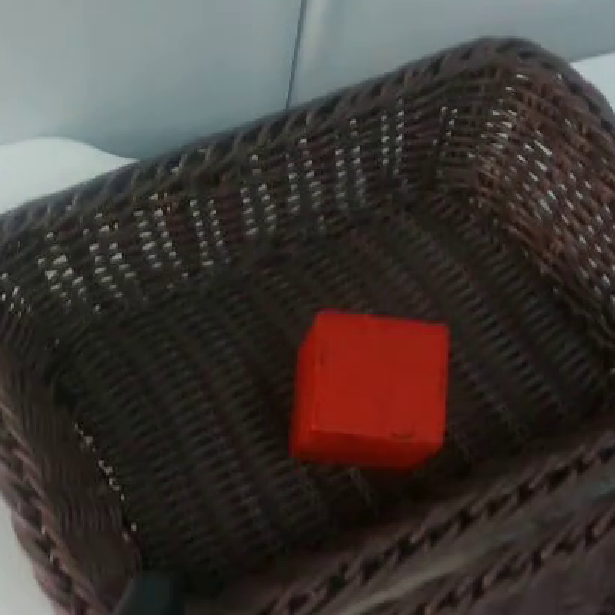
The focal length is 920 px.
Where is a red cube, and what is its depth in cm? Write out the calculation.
Pixel: (373, 373)
Endpoints: (364, 466), (378, 316)
Span in pixels = sqrt((378 - 364)**2 + (466 - 316)**2) = 151 px
Physical span ~ 5.9 cm
Depth = focal length * physical span / span in pixels = 920 * 5.9 / 151 = 35.9 cm
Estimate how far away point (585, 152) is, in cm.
39.8
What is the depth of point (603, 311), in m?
0.41
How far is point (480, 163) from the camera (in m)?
0.43
